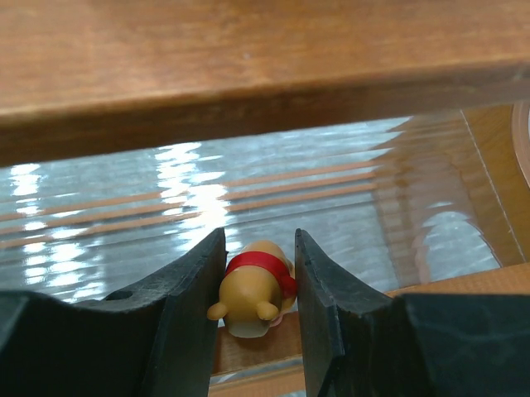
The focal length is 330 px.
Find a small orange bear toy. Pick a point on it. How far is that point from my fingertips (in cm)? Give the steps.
Where the fingertips would meet: at (259, 237), depth ≈ 14.9 cm
Small orange bear toy: at (258, 285), depth ≈ 11.1 cm
Ahead = object depth - fingertip depth = 11.1 - 14.9 = -3.8 cm
Right of the fingertips ≈ 0.1 cm
Down from the fingertips ≈ 1.2 cm
Total distance = √(ahead² + right² + down²) = √((-3.8)² + 0.1² + 1.2²) = 4.0 cm
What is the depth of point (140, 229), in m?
0.317
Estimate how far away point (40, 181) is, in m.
0.328
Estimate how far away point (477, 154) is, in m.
0.201
